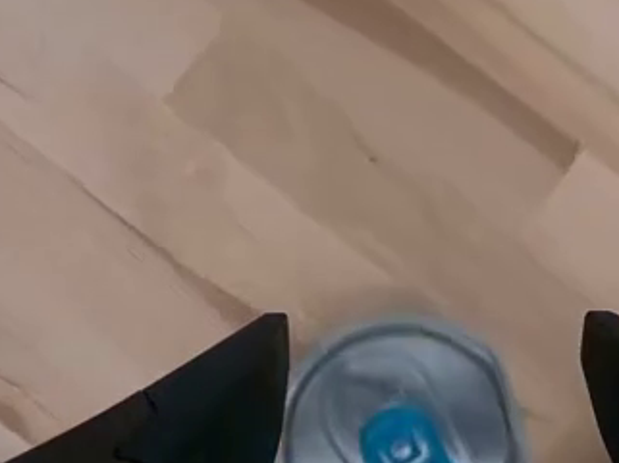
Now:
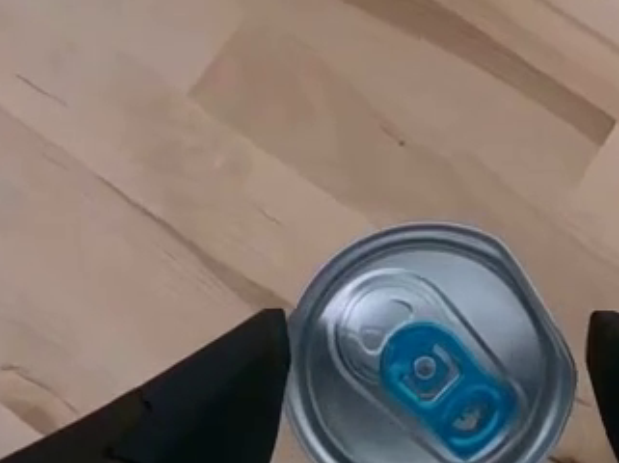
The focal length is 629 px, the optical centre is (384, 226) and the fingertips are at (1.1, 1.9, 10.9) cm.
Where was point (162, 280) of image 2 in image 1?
[134, 284]
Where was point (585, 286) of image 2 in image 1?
[542, 309]
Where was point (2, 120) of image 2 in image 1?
out of view
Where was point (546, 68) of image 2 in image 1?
[517, 91]
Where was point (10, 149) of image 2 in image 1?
out of view
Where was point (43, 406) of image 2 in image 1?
[13, 404]
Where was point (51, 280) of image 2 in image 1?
[22, 279]
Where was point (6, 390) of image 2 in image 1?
out of view
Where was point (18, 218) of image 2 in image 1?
out of view
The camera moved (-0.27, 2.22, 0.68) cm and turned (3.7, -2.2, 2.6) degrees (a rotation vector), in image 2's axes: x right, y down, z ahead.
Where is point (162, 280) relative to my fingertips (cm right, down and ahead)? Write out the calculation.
Match in image 1: (134, 284)
Lens distortion: small
Without the rotation = (134, 284) rotated by (-3.7, 2.2, -2.6) degrees = (163, 335)
Parallax in y = 335 - 280 = 55 px
Pixels from centre = 335 - 226 = 109 px
Depth = (focal length * move down - pixels from centre * move ahead) / parallax = (629 * 2.22 - 109 * 0.68) / 55 = (1396.38 - 74.12) / 55 = 1322.26 / 55 = 24.0 cm
Right of the camera = (x - centre x) * depth / focal length = (162 - 384) * 24.0 / 629 = -8.5 cm
Down from the camera = (y - centre y) * depth / focal length = (280 - 226) * 24.0 / 629 = 2.1 cm
Offset = (right, down, depth) - fingertips = (-8.5, 2.1, 24.0) - (1.1, 1.9, 10.9) = (-9.6, 0.2, 13.1) cm
Between the fingers? no
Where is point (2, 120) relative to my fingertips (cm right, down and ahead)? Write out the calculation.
Match in image 1: out of view, so can't triangulate
Depth by eye: about 25.1 cm
Right of the camera: about -15.4 cm
Down from the camera: about -4.3 cm
Offset = (right, down, depth) - fingertips = (-15.4, -4.3, 25.1) - (1.1, 1.9, 10.9) = (-16.5, -6.2, 14.2) cm
Between the fingers? no
